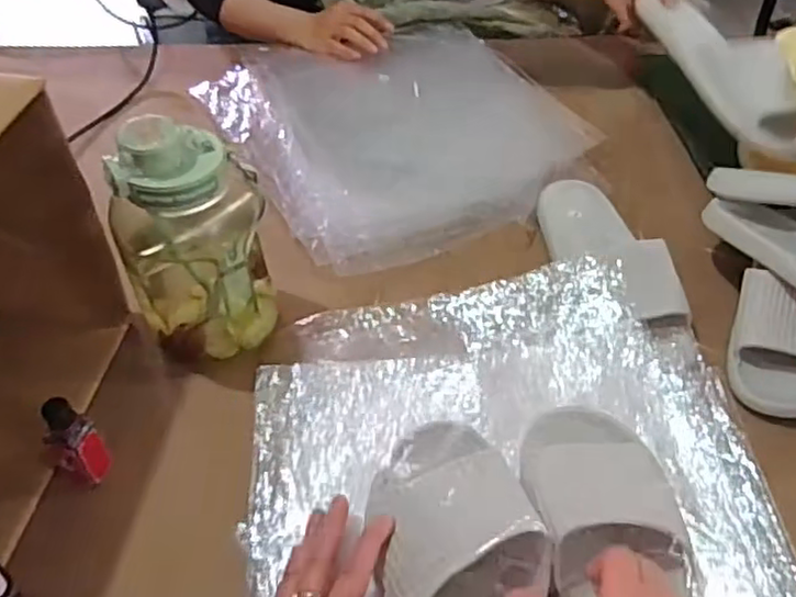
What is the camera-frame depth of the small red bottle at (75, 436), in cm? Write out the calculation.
Opposite edges: (48, 399), (99, 485)
Actual size parallel to the image plane ≈ 7.1 cm
Apparent size = √((99 − 48)² + (485 − 399)²) = 100 px
Focal length ≈ 710 px
Distance from the camera = focal length × actual size / apparent size = 710 × 7.1 / 100 = 50.4 cm
